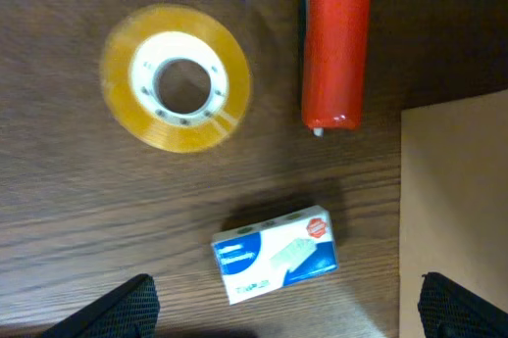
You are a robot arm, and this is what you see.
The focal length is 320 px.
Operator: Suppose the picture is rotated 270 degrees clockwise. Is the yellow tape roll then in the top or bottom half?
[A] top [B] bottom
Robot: [B]
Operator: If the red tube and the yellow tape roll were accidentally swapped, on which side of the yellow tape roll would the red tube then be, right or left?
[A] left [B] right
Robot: [A]
